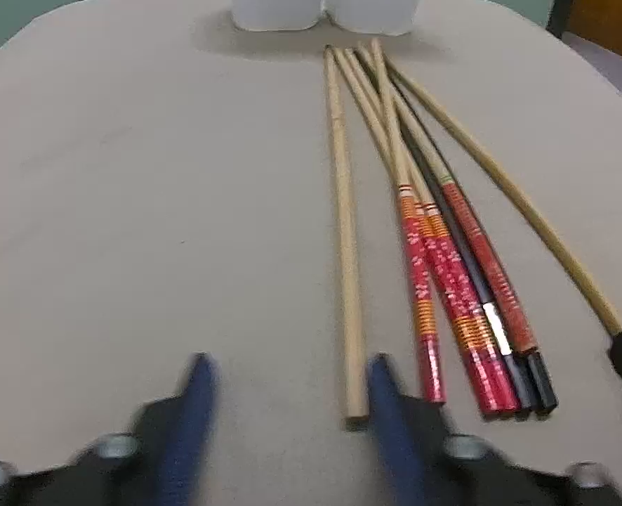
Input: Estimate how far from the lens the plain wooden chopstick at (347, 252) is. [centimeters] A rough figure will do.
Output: Roughly 15 cm.
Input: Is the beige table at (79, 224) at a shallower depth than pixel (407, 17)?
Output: Yes.
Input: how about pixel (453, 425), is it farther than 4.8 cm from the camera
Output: Yes.
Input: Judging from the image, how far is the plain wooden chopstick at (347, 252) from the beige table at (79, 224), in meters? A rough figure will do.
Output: I'd say 0.10 m.
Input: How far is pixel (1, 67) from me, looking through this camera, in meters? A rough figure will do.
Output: Pixel (1, 67) sits about 0.25 m away.
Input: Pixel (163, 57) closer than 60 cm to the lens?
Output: Yes.
